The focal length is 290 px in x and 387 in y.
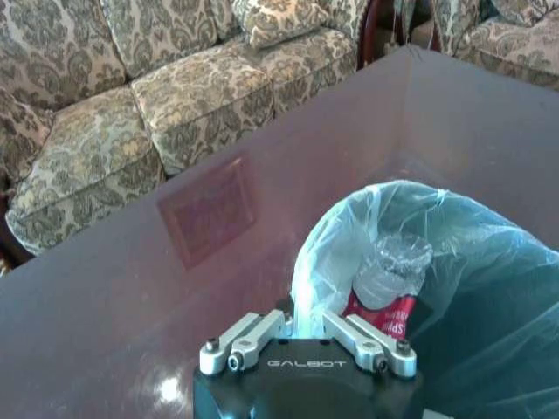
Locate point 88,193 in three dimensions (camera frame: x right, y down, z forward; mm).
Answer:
(-719, -51, 1053)

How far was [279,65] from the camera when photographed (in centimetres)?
135.5

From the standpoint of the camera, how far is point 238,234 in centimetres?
67.9

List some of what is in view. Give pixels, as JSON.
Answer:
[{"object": "clear bottle", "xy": [389, 278]}]

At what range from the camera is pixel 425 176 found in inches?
26.98

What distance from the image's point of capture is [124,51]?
1437 millimetres

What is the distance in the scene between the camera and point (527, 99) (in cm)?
84.6

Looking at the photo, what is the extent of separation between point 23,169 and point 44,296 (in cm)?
63.8

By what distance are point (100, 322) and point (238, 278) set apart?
29.1 cm

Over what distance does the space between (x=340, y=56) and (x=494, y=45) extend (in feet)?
2.217

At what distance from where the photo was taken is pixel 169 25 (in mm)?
1499

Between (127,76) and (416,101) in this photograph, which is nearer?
(416,101)

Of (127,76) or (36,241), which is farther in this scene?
(127,76)

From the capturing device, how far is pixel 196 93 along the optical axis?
122.5 cm

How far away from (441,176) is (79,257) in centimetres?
91.3

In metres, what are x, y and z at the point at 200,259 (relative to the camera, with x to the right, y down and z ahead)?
(-0.185, 0.082, 0.647)

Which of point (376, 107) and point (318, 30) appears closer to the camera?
point (376, 107)

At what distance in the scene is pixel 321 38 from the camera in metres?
1.454
